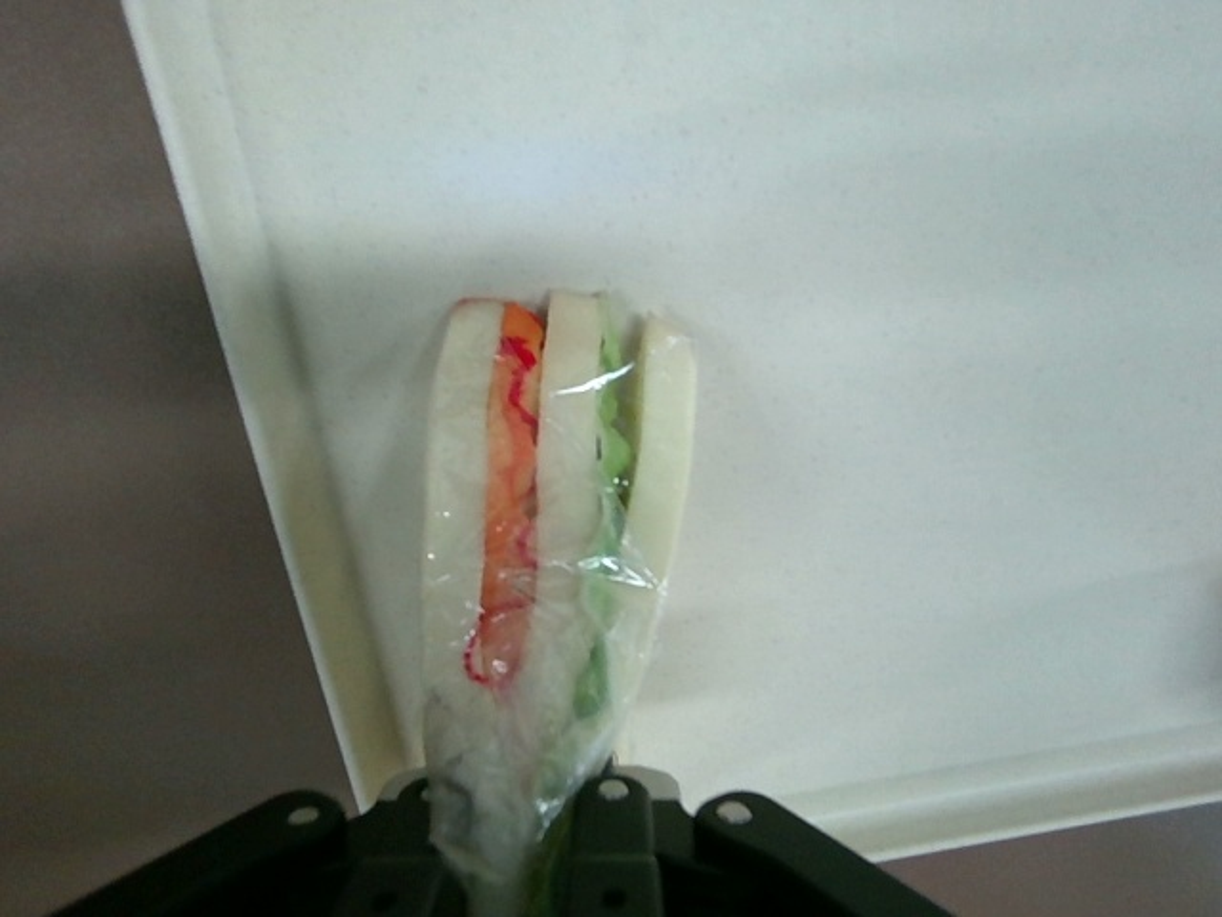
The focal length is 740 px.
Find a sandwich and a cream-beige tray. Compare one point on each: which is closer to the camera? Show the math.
Sandwich: at (552, 554), depth ~ 13.4 cm
Cream-beige tray: at (915, 287), depth ~ 18.1 cm
Depths: 13.4 < 18.1
Closer: sandwich
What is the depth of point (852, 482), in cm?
19.5
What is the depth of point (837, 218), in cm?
17.3
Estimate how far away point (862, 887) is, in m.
0.091
